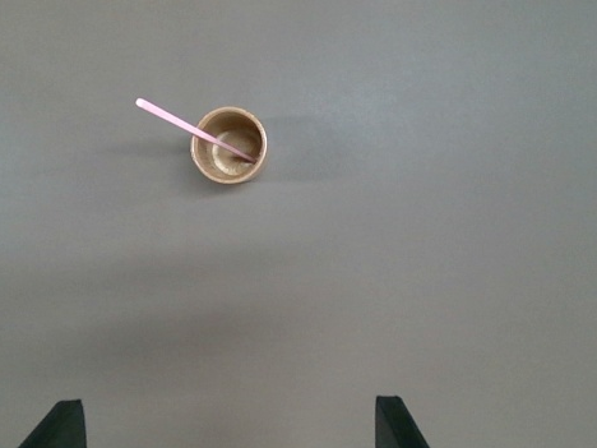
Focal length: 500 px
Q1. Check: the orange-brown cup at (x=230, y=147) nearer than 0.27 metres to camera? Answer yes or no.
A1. No.

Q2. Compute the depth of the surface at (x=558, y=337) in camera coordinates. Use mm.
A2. Roughly 687 millimetres from the viewpoint.

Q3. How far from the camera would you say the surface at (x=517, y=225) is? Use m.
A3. It's roughly 0.667 metres from the lens.

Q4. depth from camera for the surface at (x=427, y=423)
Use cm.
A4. Estimated at 69.6 centimetres.

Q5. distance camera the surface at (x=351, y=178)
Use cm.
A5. 65.4 centimetres or so.

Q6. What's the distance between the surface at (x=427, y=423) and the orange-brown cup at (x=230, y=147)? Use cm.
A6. 46.4 centimetres or so.

